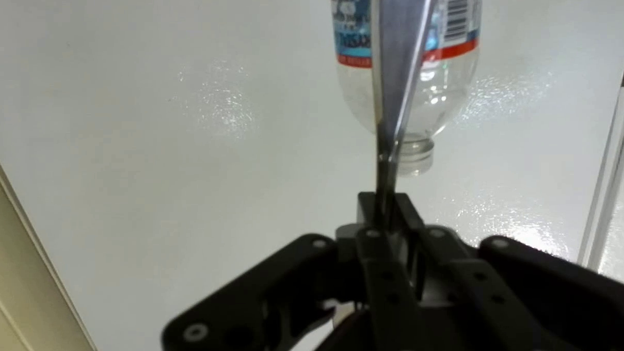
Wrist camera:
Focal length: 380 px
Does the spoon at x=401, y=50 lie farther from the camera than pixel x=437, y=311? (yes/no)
yes

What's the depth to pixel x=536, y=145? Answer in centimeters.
About 37.6 cm.

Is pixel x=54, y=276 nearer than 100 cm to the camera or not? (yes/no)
yes

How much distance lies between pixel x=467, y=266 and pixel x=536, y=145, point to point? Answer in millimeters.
Just about 333 mm.

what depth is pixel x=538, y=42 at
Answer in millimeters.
Pixel x=538, y=42 sits about 330 mm away.

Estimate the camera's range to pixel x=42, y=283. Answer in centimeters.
Roughly 52.7 cm.

